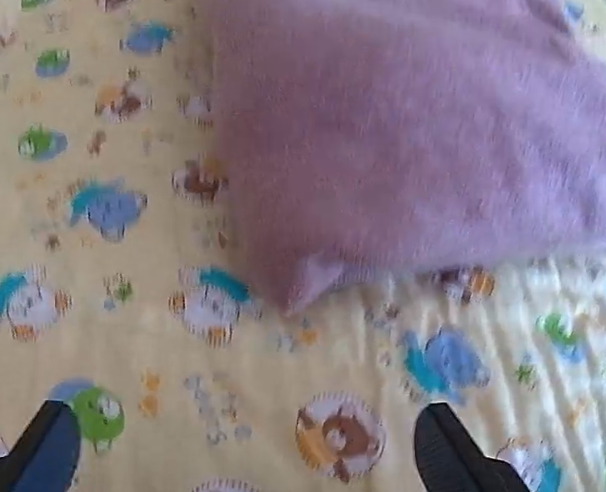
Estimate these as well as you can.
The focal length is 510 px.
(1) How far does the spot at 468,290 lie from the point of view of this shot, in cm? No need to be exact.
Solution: In this image, the depth of the spot at 468,290 is roughly 24 centimetres.
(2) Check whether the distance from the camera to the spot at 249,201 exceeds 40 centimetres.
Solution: nope
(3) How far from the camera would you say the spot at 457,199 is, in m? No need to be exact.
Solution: The estimated depth of the spot at 457,199 from the camera is 0.21 metres.
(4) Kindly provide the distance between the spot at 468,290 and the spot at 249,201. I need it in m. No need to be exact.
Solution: The vector from the spot at 468,290 to the spot at 249,201 has a length of 0.11 metres.
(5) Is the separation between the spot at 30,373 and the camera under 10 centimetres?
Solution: nope
